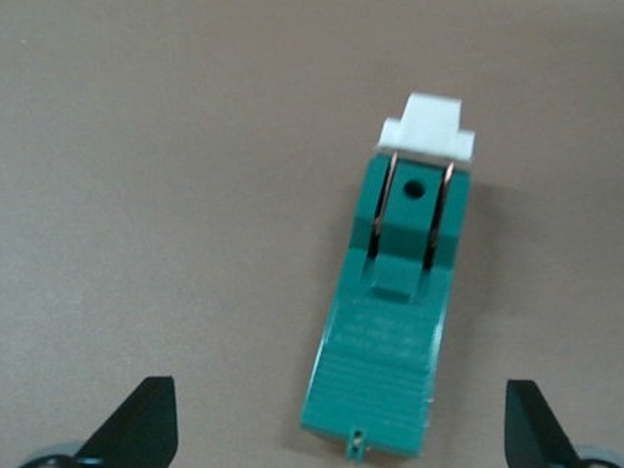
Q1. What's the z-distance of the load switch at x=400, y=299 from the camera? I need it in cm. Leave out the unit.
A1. 21.2

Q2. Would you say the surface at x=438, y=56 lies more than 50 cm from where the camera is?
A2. no

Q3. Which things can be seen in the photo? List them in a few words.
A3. teal and white knife switch, two black gripper fingers

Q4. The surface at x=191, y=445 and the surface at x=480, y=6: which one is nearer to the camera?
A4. surface at x=191, y=445

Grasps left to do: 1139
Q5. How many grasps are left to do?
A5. 1139 grasps

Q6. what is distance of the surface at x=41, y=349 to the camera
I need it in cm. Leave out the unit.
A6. 25.0

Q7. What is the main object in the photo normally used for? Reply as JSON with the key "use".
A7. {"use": "turning an electrical circuit on and off"}

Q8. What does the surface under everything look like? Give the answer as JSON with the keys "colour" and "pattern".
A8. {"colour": "greyish brown", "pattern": "plain"}

